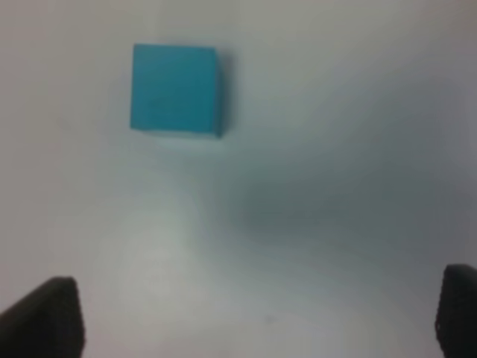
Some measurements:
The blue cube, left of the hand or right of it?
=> left
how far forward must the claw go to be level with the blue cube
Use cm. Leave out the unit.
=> 11.4
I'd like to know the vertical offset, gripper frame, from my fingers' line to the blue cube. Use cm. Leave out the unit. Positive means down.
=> -3.3
